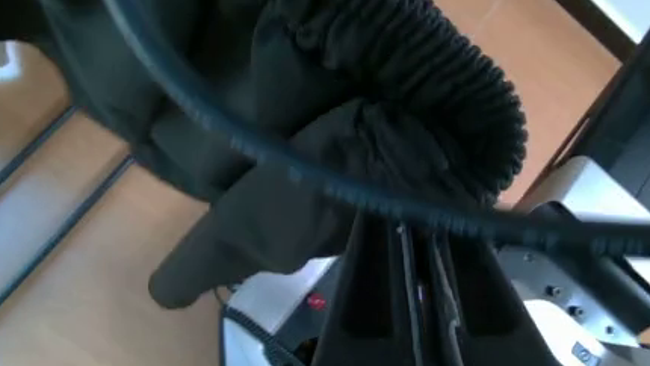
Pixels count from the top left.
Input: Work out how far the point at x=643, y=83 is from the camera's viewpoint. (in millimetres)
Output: around 405 millimetres
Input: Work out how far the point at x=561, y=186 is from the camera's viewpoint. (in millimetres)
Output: around 371 millimetres
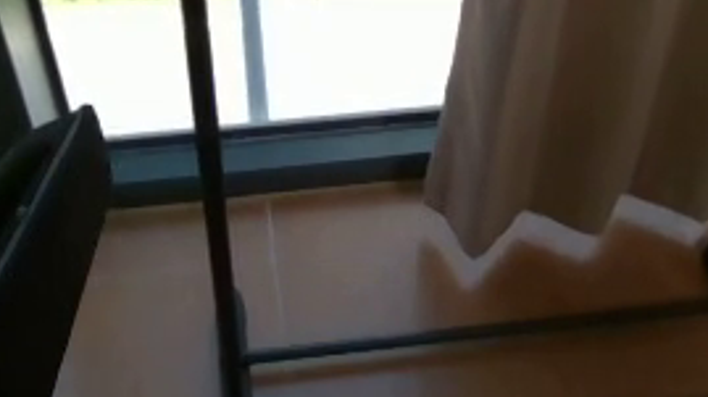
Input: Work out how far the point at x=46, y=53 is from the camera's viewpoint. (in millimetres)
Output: around 1270 millimetres
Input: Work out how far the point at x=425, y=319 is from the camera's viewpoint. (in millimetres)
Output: around 1344 millimetres
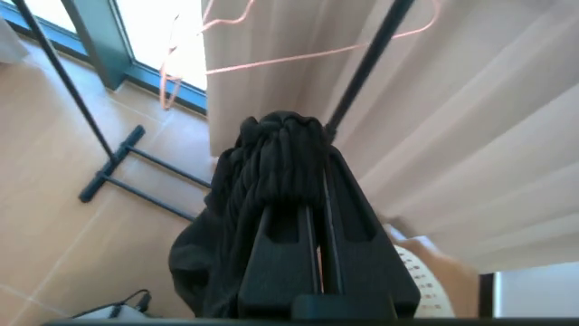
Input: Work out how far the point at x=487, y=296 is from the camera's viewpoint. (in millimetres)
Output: around 1297 millimetres
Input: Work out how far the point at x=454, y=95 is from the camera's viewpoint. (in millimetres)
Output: around 670 millimetres
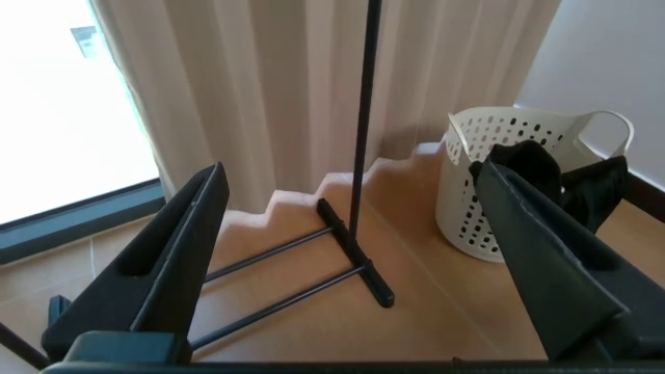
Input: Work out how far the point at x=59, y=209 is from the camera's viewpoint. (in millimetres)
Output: around 1047 millimetres
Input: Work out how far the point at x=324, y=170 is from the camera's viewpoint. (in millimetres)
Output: around 1206 millimetres
